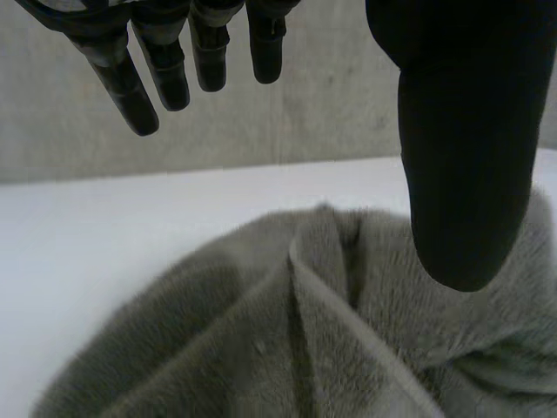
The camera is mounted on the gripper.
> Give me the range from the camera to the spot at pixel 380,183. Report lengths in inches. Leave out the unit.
22.9
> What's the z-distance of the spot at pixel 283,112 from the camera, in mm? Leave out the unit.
613
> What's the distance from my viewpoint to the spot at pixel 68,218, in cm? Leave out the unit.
48.2
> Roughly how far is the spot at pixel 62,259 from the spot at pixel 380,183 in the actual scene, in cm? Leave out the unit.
48.1
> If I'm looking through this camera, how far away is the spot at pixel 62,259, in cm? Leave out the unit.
41.4
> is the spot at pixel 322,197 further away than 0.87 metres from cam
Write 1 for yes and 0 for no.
0
